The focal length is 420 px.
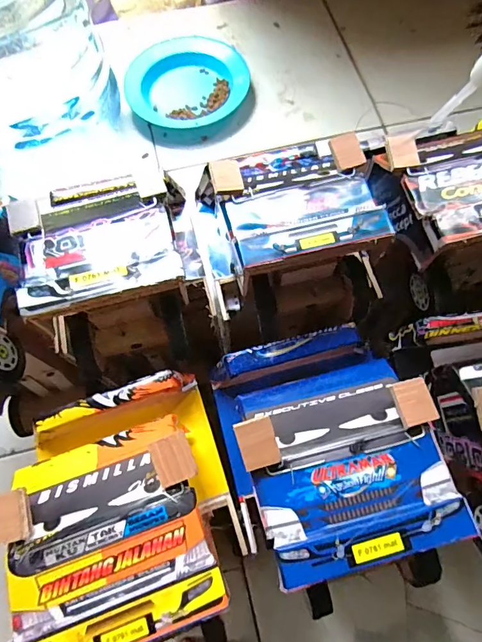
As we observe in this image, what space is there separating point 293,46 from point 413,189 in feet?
2.164

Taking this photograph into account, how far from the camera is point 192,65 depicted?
0.756 meters

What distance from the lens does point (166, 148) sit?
2.333 ft

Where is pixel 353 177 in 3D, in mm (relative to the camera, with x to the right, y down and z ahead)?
(77, -99, 286)

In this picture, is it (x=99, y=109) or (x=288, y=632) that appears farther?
(x=99, y=109)

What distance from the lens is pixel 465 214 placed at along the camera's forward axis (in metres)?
0.269

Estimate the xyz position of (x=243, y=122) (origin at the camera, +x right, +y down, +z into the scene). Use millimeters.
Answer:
(5, -346, 724)

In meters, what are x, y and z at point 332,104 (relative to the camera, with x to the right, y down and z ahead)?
(0.161, -0.383, 0.734)

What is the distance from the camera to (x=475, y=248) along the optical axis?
1.001 feet

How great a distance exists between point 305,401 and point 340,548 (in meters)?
0.080

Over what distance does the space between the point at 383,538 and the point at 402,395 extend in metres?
0.073

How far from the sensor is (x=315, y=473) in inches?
8.74

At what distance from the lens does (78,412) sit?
0.938 feet

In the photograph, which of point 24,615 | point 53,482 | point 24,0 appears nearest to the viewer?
point 24,615

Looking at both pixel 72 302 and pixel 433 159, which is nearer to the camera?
pixel 72 302

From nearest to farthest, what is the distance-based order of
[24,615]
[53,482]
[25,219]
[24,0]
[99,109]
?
[24,615], [53,482], [25,219], [24,0], [99,109]

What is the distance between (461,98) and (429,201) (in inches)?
2.68

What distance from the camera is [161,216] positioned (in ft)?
0.914

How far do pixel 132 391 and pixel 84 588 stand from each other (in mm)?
118

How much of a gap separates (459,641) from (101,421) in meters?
0.486

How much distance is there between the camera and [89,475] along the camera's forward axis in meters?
0.236

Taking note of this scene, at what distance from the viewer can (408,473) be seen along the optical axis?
221 mm

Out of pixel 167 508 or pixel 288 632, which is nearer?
pixel 167 508
